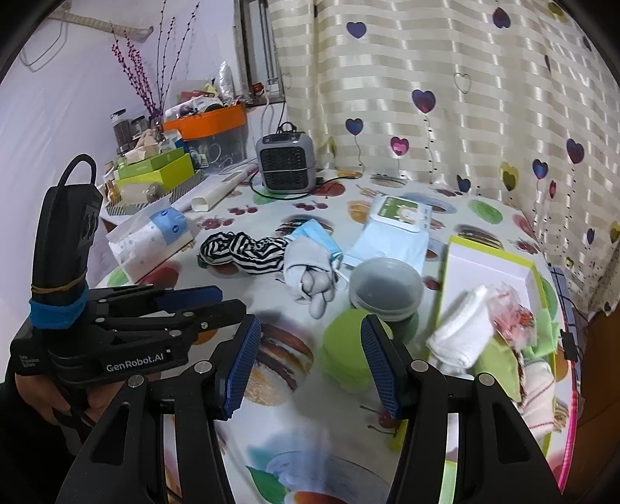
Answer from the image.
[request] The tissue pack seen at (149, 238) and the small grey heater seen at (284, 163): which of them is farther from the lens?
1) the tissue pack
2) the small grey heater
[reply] 2
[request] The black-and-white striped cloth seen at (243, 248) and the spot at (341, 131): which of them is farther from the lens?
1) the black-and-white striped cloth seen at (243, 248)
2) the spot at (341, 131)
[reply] 2
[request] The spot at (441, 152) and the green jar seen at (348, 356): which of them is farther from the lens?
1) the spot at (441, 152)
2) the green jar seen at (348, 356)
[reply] 1
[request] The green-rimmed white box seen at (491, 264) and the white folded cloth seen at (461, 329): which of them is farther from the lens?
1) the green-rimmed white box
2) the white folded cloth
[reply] 1
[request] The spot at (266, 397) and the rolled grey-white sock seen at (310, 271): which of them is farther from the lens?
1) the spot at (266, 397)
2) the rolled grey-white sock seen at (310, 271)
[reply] 2
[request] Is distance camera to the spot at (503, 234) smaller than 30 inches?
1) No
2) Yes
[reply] 2
